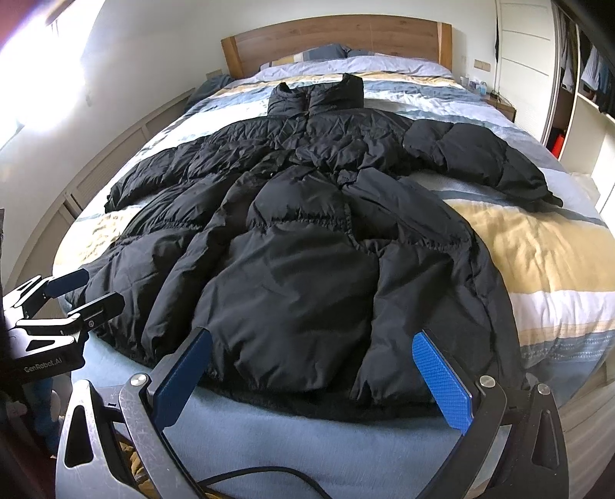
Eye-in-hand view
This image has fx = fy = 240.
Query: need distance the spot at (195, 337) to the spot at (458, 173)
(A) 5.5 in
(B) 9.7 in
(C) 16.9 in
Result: (C)
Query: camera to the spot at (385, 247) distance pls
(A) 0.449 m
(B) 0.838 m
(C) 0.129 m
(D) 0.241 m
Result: (D)
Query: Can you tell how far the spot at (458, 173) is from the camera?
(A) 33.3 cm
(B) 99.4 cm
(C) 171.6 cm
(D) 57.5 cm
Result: (A)
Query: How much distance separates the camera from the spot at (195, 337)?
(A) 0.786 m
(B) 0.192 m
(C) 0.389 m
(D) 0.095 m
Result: (D)
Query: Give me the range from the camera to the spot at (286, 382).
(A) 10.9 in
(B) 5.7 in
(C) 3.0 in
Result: (B)
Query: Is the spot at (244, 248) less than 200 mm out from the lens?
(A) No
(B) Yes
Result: (A)
